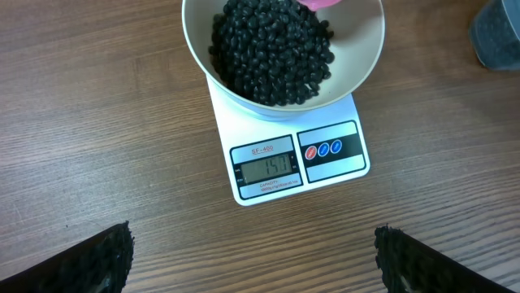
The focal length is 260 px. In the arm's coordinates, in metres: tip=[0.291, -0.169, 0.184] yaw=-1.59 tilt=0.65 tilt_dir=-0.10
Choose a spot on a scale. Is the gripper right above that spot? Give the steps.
Scale: at (296, 155)
Spot straight below the gripper: (249, 213)
Error right in the picture ≈ 0.049 m
Error up in the picture ≈ 0.061 m
Picture right, in the arm's axes = (cos(yaw), sin(yaw)) = (cos(-1.59), sin(-1.59)) = (-0.019, -1.000)
Picture up, in the arm's axes = (-sin(yaw), cos(yaw)) = (1.000, -0.019)
Move = error right × picture right + error up × picture up = 0.049 × (-0.019, -1.000) + 0.061 × (1.000, -0.019) = (0.060, -0.050) m
Goal = tip + move = (0.291, -0.169) + (0.060, -0.050) = (0.351, -0.219) m
Distance to move = √(0.060² + (-0.050)²) = 0.078 m
Lined up (within 0.02 m)? 0.078 ≥ 0.02, so no
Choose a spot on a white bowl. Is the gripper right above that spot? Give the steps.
White bowl: at (354, 16)
Spot straight below the gripper: (249, 213)
Error right in the picture ≈ 0.096 m
Error up in the picture ≈ 0.187 m
Picture right, in the arm's axes = (cos(yaw), sin(yaw)) = (cos(-1.59), sin(-1.59)) = (-0.019, -1.000)
Picture up, in the arm's axes = (-sin(yaw), cos(yaw)) = (1.000, -0.019)
Move = error right × picture right + error up × picture up = 0.096 × (-0.019, -1.000) + 0.187 × (1.000, -0.019) = (0.185, -0.100) m
Goal = tip + move = (0.291, -0.169) + (0.185, -0.100) = (0.476, -0.269) m
Distance to move = √(0.185² + (-0.100)²) = 0.210 m
Lined up (within 0.02 m)? 0.210 ≥ 0.02, so no
